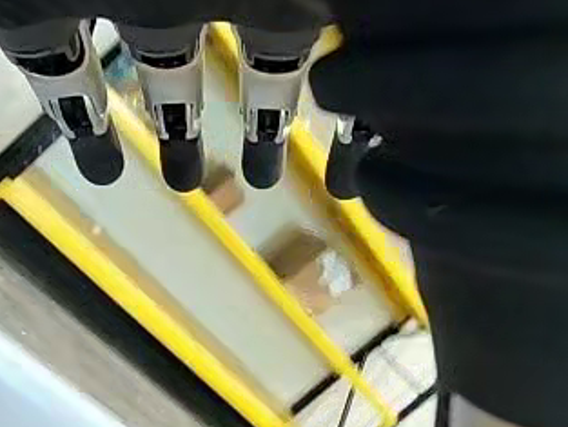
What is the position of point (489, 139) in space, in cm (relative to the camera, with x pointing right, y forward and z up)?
(1.8, 5.6, 0.6)

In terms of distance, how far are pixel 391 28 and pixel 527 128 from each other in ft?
0.05

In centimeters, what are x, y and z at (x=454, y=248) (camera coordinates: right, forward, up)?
(1.7, 6.0, -0.4)

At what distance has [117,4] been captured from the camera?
87mm

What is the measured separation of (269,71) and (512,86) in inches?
4.44

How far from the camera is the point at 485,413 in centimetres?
6.5

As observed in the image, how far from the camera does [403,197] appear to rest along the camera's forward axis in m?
0.06

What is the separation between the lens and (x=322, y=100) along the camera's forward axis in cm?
7.2

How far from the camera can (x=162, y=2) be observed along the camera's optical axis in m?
0.09

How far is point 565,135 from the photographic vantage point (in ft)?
0.17

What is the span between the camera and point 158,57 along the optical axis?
0.16 meters

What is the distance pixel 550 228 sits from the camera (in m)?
0.06

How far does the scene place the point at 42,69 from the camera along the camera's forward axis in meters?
0.13

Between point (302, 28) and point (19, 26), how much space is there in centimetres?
4.7

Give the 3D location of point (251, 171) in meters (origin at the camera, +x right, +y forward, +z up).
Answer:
(-0.012, 0.202, 0.014)
